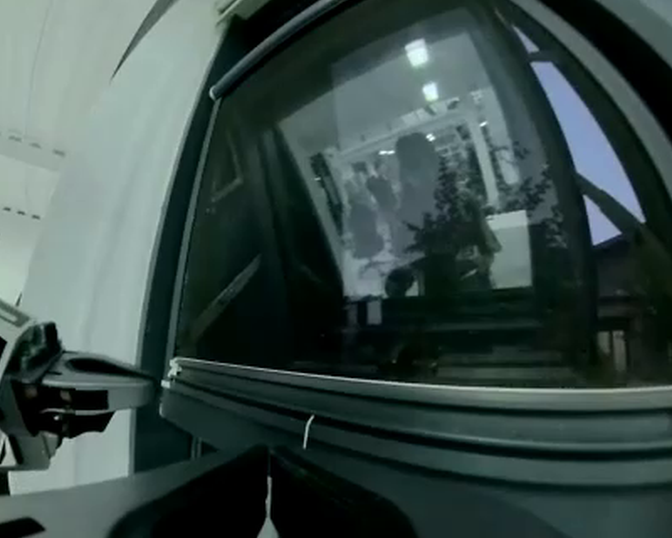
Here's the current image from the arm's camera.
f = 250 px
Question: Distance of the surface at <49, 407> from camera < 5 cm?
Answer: No

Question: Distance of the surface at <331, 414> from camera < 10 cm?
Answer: No

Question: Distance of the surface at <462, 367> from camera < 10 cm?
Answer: No

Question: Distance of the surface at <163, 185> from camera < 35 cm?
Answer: No

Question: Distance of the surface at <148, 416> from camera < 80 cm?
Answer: Yes

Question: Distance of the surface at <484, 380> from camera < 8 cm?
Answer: No

